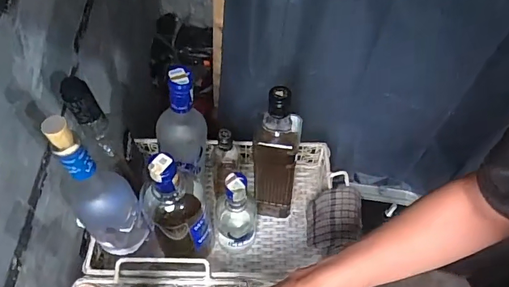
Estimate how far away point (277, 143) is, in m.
0.608
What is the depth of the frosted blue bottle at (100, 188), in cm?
51.0
